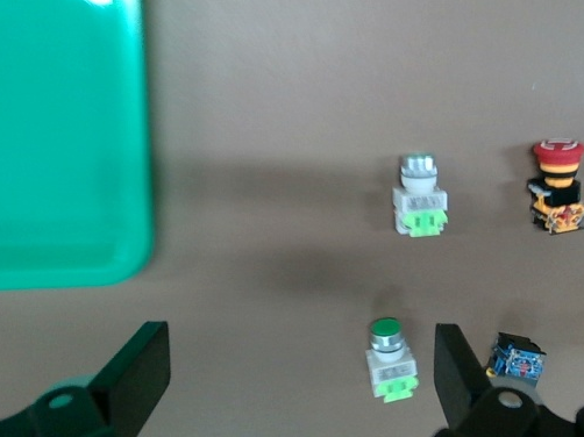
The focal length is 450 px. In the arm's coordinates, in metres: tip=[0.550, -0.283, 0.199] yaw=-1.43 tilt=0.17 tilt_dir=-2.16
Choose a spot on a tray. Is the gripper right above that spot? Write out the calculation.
Tray: at (55, 203)
Where the gripper would land: (286, 190)
Gap right in the picture ≈ -0.176 m
Gap up in the picture ≈ -0.001 m
Picture right, in the arm's axes = (cos(yaw), sin(yaw)) = (cos(-1.43), sin(-1.43)) = (0.140, -0.990)
Picture up, in the arm's axes = (-sin(yaw), cos(yaw)) = (0.990, 0.140)
Move = gap right × picture right + gap up × picture up = -0.176 × (0.140, -0.990) + (-0.001) × (0.990, 0.140) = (-0.026, 0.174) m
Goal = tip + move = (0.550, -0.283) + (-0.026, 0.174) = (0.524, -0.109) m
Length of the move = √((-0.026)² + 0.174²) = 0.176 m
Lined up (within 0.02 m)? 0.176 ≥ 0.02, so no
